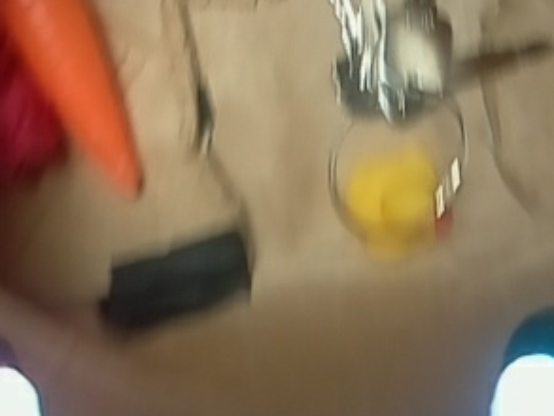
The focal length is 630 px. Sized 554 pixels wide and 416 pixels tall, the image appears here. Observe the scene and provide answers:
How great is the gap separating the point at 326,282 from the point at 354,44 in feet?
0.27

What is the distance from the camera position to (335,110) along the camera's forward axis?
210mm

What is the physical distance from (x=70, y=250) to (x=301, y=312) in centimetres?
8.3

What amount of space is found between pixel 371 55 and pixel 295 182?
4.9cm

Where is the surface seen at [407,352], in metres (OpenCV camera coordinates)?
(0.044, 0.049, 0.219)

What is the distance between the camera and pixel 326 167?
0.698ft

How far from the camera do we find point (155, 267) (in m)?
0.22

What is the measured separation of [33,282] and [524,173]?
17.4 cm

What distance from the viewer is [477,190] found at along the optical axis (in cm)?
21.3

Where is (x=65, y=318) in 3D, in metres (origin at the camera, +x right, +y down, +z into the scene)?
(-0.074, 0.039, 0.220)

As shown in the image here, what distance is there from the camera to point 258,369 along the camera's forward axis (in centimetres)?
22.1

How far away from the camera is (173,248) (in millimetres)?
215

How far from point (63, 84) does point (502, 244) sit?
15.3 cm

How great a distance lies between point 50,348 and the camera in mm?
218

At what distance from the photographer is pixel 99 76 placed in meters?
0.19

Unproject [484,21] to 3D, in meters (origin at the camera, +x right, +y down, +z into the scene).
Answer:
(0.070, -0.062, 0.205)

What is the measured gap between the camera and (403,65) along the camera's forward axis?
20.5 centimetres

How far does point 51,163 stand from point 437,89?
0.13 m
